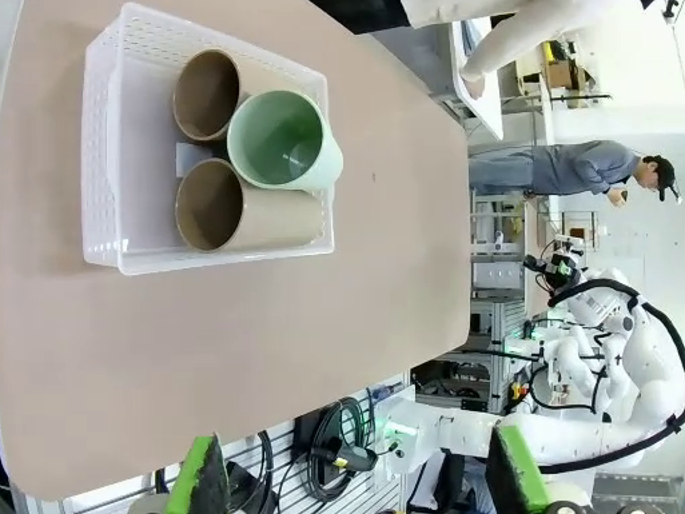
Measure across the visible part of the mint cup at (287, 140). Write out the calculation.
Physical span ≈ 9.2 cm
Edge pixels: (227, 140), (334, 140)
Apparent span = 334 − 227 = 107 px
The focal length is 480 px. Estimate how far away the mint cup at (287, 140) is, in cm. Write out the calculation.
Distance = focal length × physical span ÷ apparent span = 480 × 9.2 ÷ 107 = 41.3 cm
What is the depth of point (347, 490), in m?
1.020
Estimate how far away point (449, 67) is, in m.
1.261
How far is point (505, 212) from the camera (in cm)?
369.1
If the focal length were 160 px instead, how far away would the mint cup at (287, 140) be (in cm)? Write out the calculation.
Distance = focal length × physical span ÷ apparent span = 160 × 9.2 ÷ 107 = 13.8 cm
